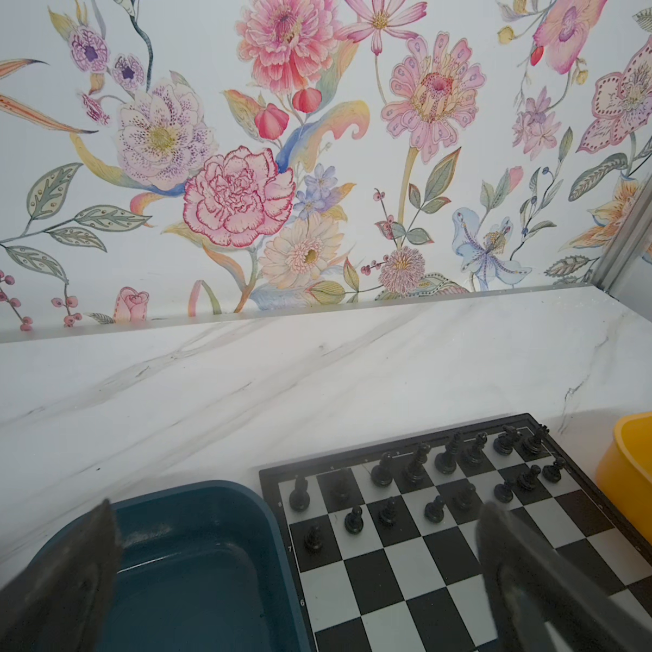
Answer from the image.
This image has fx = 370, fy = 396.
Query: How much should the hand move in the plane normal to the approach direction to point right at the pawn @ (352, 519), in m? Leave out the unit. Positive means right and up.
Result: [+0.048, -0.189]
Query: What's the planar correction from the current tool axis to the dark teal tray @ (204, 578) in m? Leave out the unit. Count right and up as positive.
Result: [-0.071, -0.210]
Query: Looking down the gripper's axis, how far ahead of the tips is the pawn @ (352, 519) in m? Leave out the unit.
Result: 0.139
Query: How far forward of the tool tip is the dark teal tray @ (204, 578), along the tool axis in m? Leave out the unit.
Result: 0.109
